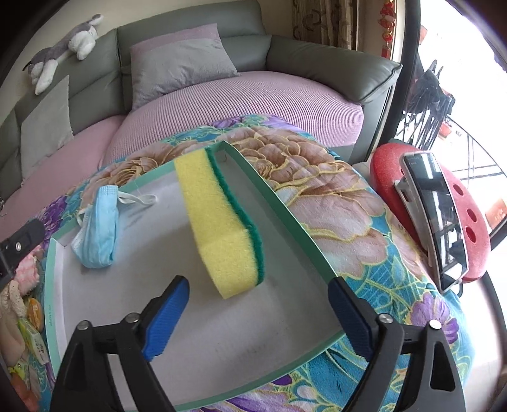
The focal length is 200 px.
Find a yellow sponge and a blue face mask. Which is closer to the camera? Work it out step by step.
Yellow sponge: pixel (227, 239), depth: about 9.0 cm
Blue face mask: pixel (94, 245), depth: about 14.8 cm
Compare the depths: 9.0 < 14.8
Answer: yellow sponge
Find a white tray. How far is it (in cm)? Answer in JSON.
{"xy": [226, 348], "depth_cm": 12.3}
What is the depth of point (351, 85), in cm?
46.0
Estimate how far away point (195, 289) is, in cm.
15.0
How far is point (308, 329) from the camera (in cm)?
12.7
